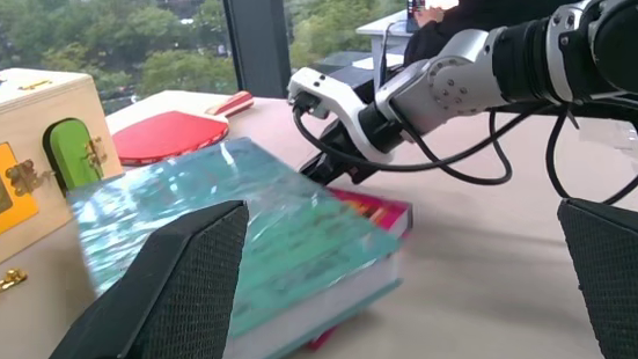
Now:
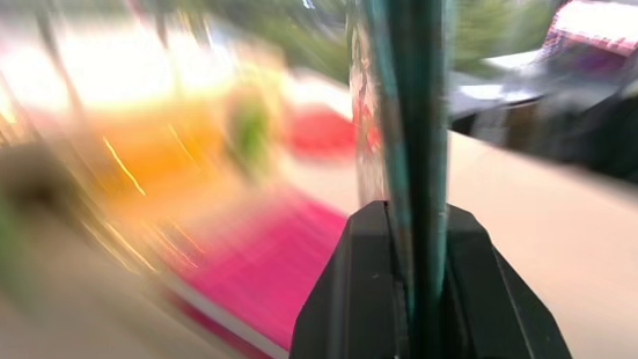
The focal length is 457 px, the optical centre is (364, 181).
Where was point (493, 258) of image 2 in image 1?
on the gripper
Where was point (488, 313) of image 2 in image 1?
on the gripper
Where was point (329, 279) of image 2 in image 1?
on the gripper
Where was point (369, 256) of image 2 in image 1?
on the gripper
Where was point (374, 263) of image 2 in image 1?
on the gripper
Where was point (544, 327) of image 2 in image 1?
on the gripper
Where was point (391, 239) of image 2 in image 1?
on the gripper
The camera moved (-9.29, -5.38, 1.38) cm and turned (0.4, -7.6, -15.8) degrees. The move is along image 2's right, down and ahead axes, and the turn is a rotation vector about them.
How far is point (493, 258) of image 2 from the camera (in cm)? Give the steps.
Match in image 1: it moves with the camera, so can't triangulate
Depth ≈ 6.9 cm
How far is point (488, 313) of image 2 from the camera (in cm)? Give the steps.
Match in image 1: it moves with the camera, so can't triangulate
Depth ≈ 6.2 cm
